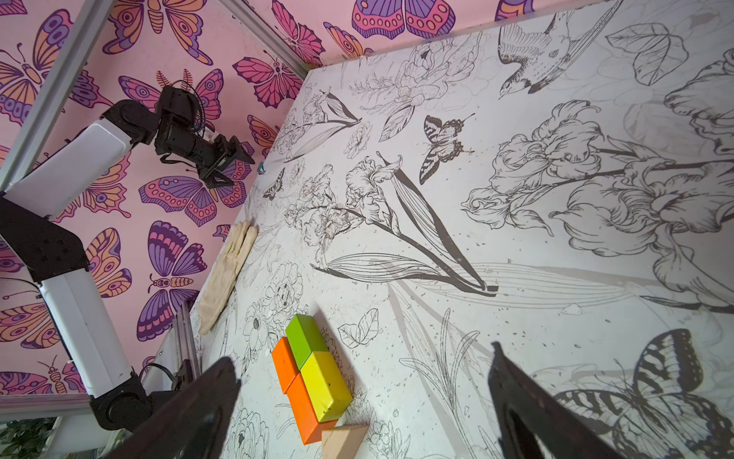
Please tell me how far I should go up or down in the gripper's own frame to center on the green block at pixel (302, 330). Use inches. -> 6.8 inches down
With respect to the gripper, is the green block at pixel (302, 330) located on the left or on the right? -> Left
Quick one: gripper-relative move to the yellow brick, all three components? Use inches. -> 1.3 inches to the left; 7.1 inches down; 4.1 inches forward
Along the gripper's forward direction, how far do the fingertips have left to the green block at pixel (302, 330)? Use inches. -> 7.0 inches
